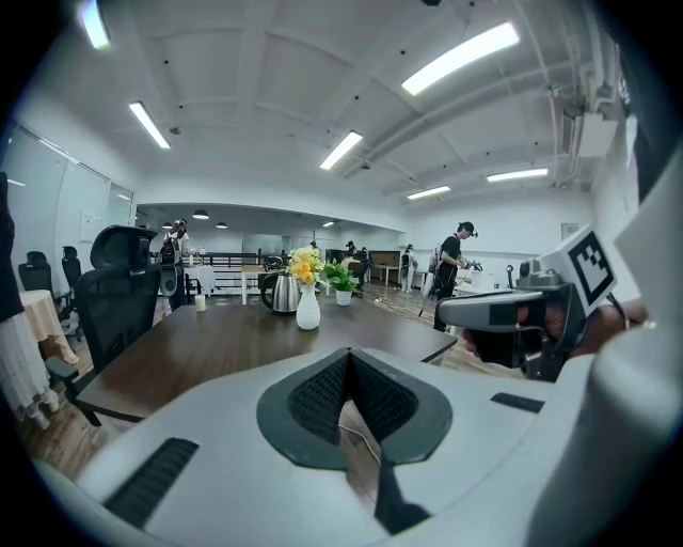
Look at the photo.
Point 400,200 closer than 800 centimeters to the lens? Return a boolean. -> True
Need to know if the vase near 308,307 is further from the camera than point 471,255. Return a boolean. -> False
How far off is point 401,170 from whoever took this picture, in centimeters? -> Approximately 360.6 centimeters.
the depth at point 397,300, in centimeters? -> Approximately 396.3 centimeters.
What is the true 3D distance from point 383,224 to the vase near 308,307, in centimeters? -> Approximately 494.7 centimeters.
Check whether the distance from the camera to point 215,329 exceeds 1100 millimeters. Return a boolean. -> False
